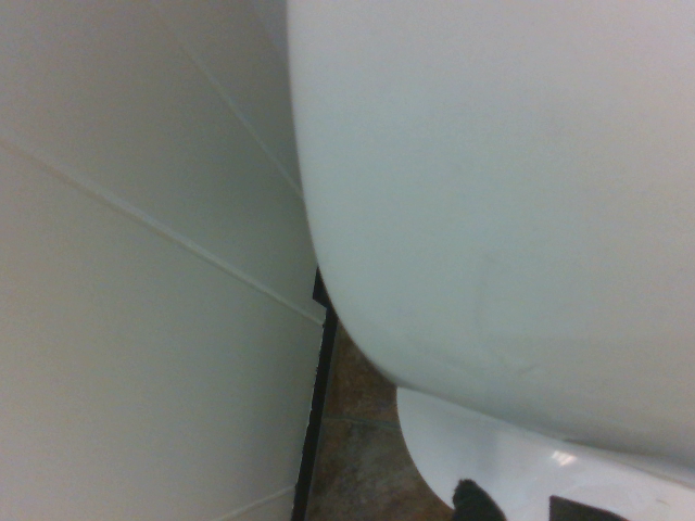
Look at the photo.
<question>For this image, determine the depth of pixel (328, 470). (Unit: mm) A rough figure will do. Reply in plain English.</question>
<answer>Around 872 millimeters.</answer>
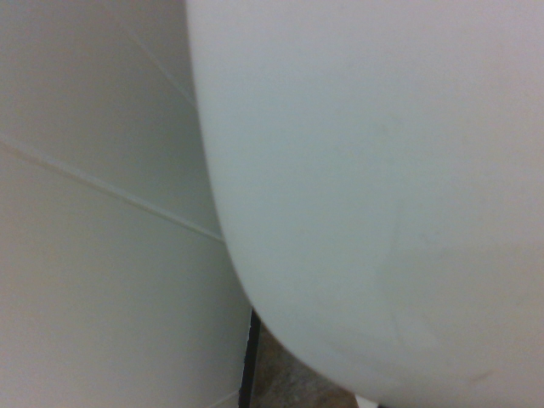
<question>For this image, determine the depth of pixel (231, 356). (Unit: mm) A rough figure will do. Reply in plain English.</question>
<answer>Around 688 millimeters.</answer>
